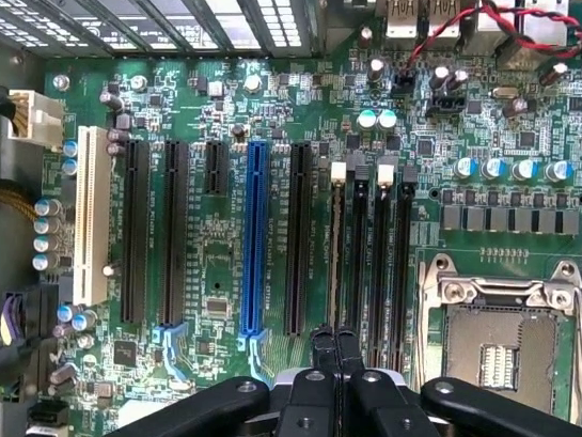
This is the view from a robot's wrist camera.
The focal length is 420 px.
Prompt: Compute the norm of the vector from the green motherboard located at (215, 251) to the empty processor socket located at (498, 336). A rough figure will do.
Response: approx. 5 inches

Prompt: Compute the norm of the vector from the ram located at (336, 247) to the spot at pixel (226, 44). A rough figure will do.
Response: approx. 4 inches

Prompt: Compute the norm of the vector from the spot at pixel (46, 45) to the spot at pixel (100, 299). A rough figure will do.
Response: approx. 5 inches

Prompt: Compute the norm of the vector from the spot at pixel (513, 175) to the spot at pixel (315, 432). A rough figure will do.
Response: approx. 6 inches

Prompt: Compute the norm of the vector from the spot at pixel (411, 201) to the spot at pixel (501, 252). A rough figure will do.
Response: approx. 2 inches

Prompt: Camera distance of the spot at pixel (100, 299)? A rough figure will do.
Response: approx. 8 inches

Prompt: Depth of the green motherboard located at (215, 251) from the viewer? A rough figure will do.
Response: approx. 8 inches

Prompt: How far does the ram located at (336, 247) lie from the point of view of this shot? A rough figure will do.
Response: approx. 8 inches

